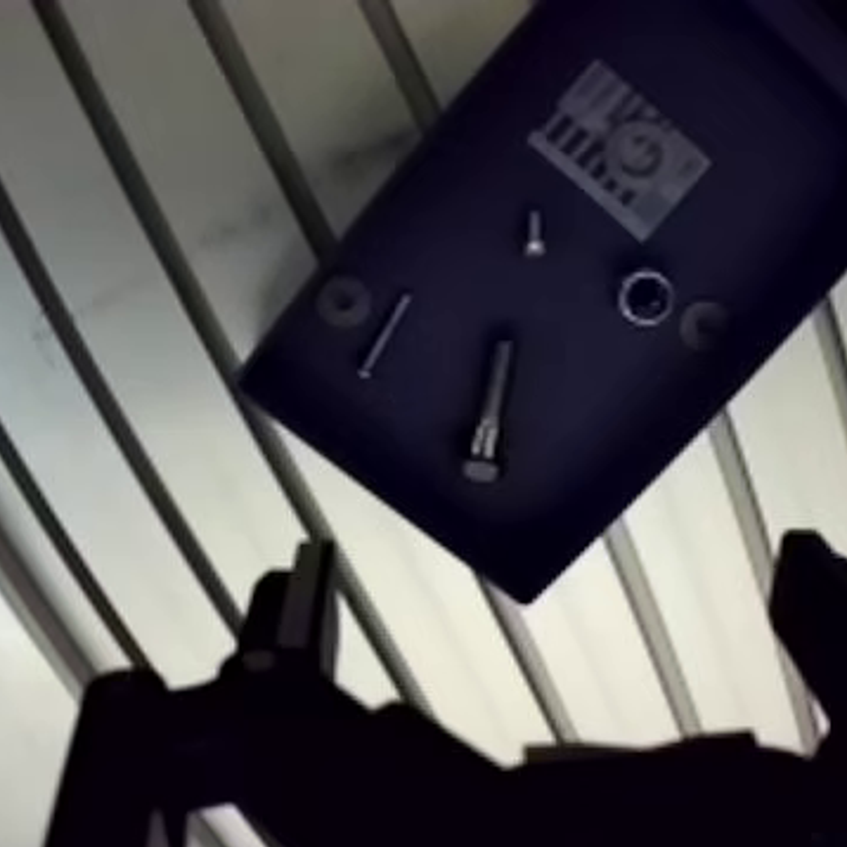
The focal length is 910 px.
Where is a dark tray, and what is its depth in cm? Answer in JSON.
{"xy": [710, 150], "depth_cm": 27.0}
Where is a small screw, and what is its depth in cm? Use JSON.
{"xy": [535, 249], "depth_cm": 28.0}
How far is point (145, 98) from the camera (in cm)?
28.1
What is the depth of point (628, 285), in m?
0.277
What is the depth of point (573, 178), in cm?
27.7
